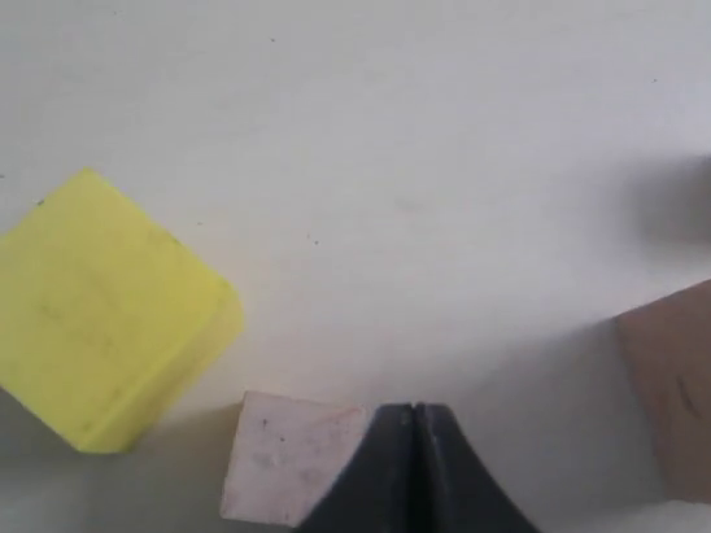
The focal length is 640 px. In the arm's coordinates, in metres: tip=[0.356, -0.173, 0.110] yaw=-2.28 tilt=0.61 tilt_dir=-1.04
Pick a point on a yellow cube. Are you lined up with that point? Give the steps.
Yellow cube: at (117, 317)
Going straight down, the gripper lands at: (353, 439)
Offset right in the picture ~ -0.069 m
Offset up in the picture ~ 0.034 m
Picture right, in the arm's axes = (cos(yaw), sin(yaw)) = (cos(-2.28), sin(-2.28)) = (-0.651, -0.759)
Picture up, in the arm's axes = (-sin(yaw), cos(yaw)) = (0.759, -0.651)
Move = offset right * picture right + offset up * picture up = -0.069 * (-0.651, -0.759) + 0.034 * (0.759, -0.651) = (0.071, 0.030) m
New position = tip + move = (0.356, -0.173) + (0.071, 0.030) = (0.427, -0.143) m
Length of the move = sqrt(0.071**2 + 0.030**2) = 0.077 m
Lined up (within 0.02 m)? 0.077 >= 0.02, so no
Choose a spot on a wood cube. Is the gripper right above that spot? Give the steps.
Wood cube: at (295, 446)
Going straight down, the gripper lands at: (353, 439)
Offset right in the picture ~ -0.018 m
Offset up in the picture ~ -0.002 m
Picture right, in the arm's axes = (cos(yaw), sin(yaw)) = (cos(-2.28), sin(-2.28)) = (-0.651, -0.759)
Picture up, in the arm's axes = (-sin(yaw), cos(yaw)) = (0.759, -0.651)
Move = offset right * picture right + offset up * picture up = -0.018 * (-0.651, -0.759) + (-0.002) * (0.759, -0.651) = (0.010, 0.015) m
New position = tip + move = (0.356, -0.173) + (0.010, 0.015) = (0.366, -0.158) m
Length of the move = sqrt(0.010**2 + 0.015**2) = 0.018 m
Lined up (within 0.02 m)? 0.018 < 0.02, so yes
